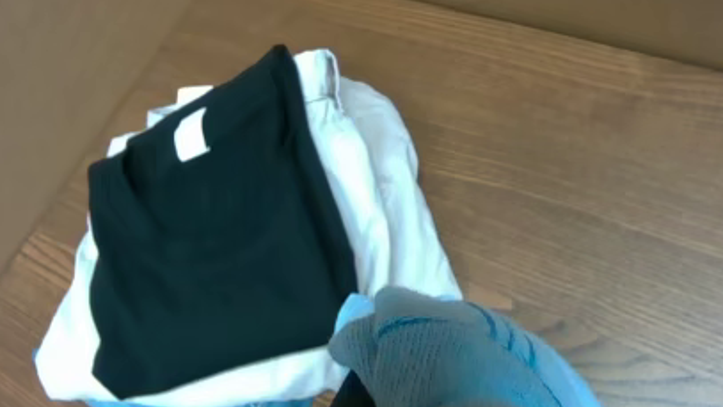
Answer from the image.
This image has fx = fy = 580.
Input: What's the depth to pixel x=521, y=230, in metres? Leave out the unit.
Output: 0.467
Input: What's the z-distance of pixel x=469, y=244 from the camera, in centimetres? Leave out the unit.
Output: 47.4
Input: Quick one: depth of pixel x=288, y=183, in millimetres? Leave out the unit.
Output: 394
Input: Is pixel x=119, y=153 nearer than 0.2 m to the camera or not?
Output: no
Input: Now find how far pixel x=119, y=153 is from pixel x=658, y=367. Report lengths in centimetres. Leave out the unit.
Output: 43.6
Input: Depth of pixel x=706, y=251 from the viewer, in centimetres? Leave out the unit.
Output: 41.9
